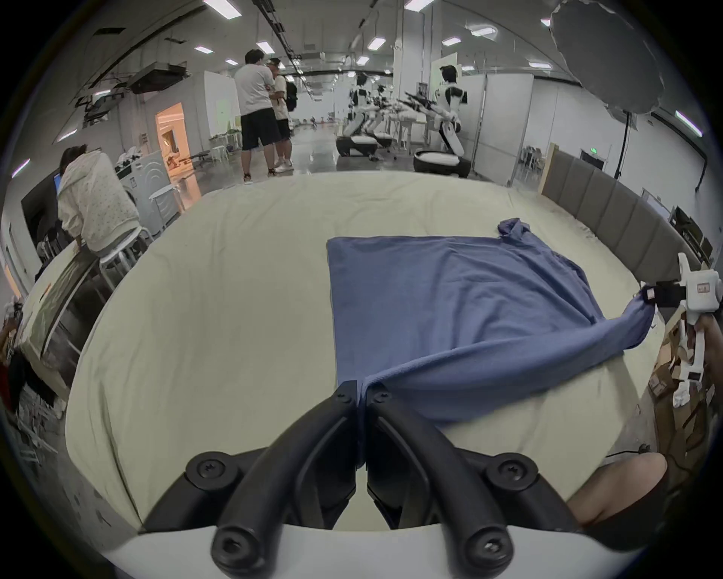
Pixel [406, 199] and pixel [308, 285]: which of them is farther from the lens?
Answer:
Pixel [406, 199].
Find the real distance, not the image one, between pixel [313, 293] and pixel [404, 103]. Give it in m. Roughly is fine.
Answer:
3.0 m.
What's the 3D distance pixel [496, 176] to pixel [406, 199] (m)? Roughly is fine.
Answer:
2.9 m.
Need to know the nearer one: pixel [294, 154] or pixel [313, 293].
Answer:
Pixel [313, 293].
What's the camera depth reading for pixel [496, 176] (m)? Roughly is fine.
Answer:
2.5 m.
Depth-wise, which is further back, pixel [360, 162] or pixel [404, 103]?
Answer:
Pixel [360, 162].
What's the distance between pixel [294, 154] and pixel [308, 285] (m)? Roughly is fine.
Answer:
4.7 m.
